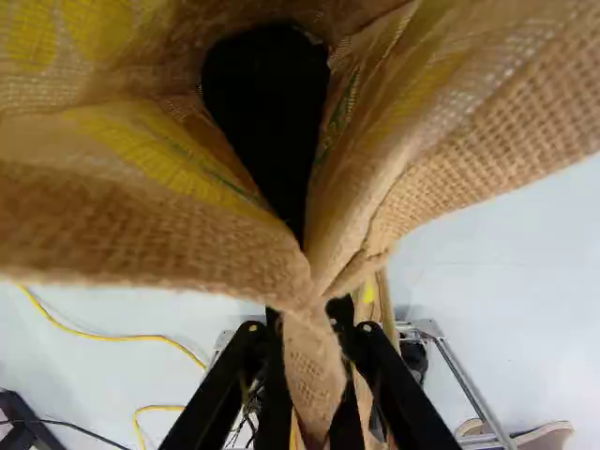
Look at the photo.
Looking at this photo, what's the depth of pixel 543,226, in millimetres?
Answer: 524 millimetres
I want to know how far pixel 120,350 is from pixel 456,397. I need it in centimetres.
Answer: 113.9 centimetres
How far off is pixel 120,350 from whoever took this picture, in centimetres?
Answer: 69.7 centimetres
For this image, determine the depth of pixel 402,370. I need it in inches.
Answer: 4.0 inches
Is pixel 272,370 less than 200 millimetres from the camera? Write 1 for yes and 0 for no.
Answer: 1
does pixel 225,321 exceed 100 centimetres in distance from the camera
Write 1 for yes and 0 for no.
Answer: 0
